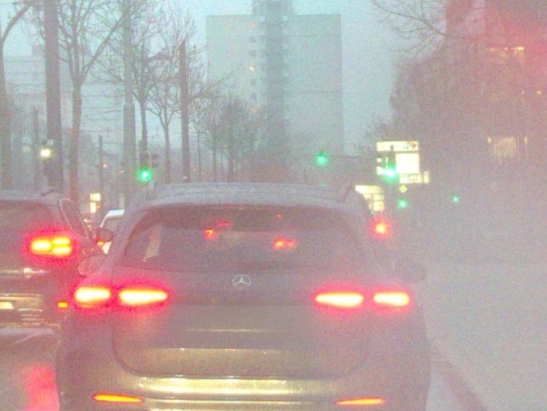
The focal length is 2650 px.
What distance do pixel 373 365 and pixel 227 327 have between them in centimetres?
71

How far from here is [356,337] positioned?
486 inches

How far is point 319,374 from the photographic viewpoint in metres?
12.4

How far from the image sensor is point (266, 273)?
12.4m

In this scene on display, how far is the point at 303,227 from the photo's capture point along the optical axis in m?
12.4

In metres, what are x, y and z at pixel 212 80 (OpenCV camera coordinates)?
(-0.29, -0.58, 12.37)

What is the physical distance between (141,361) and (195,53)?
1447mm

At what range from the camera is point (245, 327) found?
12.4 m

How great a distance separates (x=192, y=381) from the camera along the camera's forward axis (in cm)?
1241

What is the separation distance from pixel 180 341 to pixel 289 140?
1063mm

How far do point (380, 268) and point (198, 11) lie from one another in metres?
1.46

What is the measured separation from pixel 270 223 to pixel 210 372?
0.75m

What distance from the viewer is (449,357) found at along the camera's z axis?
12380 millimetres

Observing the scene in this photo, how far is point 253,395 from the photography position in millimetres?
12316

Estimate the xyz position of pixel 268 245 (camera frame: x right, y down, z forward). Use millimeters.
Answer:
(-25, 188, 12415)

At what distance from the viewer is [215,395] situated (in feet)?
40.5

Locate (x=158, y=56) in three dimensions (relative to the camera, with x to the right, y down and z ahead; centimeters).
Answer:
(-53, -68, 1234)

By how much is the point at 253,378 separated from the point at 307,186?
0.92m
